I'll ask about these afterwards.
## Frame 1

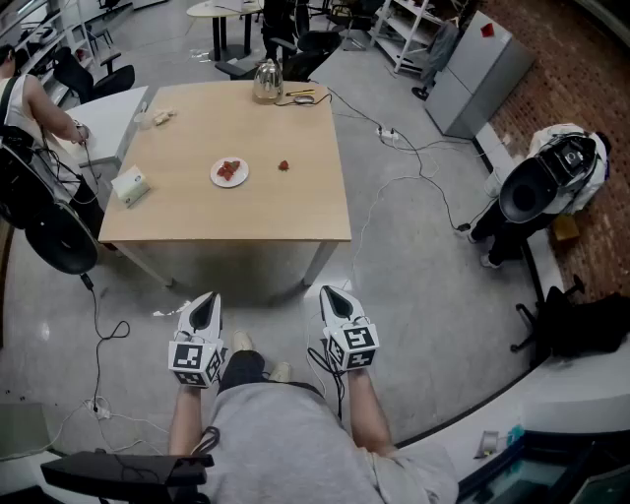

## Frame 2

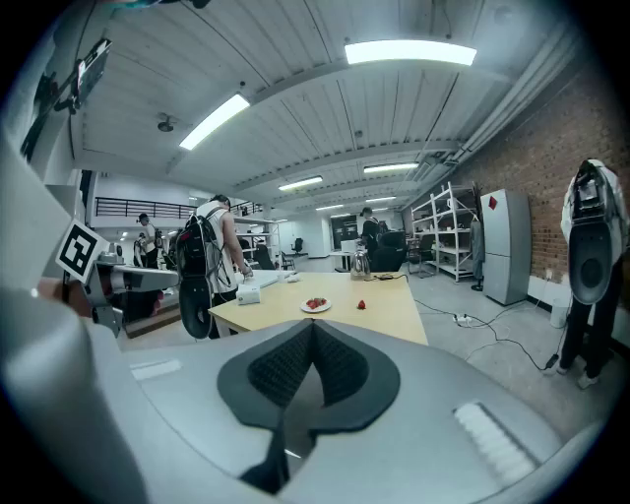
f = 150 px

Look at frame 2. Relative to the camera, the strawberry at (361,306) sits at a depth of sixty-two centimetres.
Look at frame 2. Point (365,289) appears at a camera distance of eighty-five centimetres.
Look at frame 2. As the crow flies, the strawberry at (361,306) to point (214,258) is one hundred eight centimetres.
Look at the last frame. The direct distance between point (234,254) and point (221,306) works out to fifty-two centimetres.
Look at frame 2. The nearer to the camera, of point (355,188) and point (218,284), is point (218,284).
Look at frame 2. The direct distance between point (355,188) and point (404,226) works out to two hundred sixteen centimetres.
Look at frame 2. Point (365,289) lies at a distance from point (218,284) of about one hundred seven centimetres.
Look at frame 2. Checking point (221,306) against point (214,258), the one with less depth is point (221,306).
